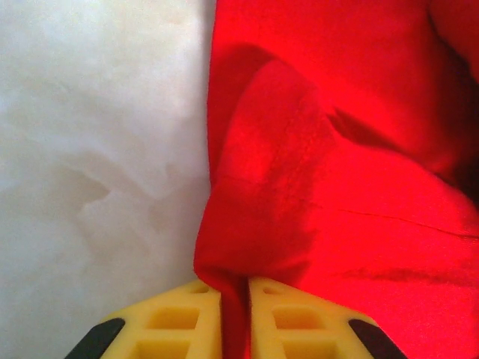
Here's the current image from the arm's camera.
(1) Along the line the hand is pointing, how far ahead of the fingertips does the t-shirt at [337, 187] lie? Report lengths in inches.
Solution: 0.8 in.
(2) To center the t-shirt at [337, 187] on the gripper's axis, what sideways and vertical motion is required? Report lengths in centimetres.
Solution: 3.4 cm to the right, 2.7 cm up.
